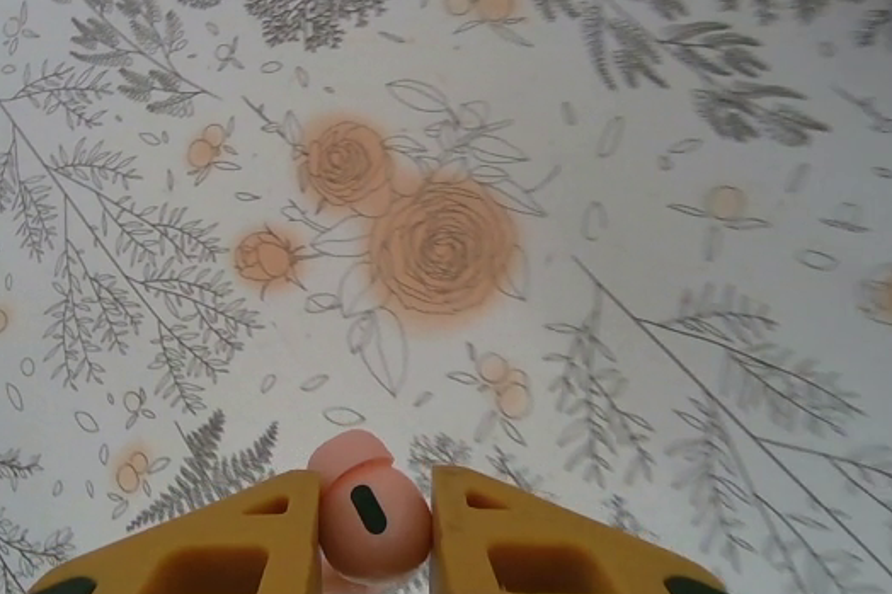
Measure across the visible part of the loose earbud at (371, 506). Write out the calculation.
True span ≈ 2.1 cm
Edges: (362, 431), (382, 590)
Apparent span = sqrt((382 - 362)^2 + (590 - 431)^2) = 160 px
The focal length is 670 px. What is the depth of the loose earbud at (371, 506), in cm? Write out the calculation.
Depth = focal length * true span / apparent span = 670 * 2.1 / 160 = 8.8 cm
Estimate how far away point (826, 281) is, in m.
0.169
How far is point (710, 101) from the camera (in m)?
0.184
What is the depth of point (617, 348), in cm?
18.0
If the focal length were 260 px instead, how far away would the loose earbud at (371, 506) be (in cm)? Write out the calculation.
Depth = focal length * true span / apparent span = 260 * 2.1 / 160 = 3.4 cm
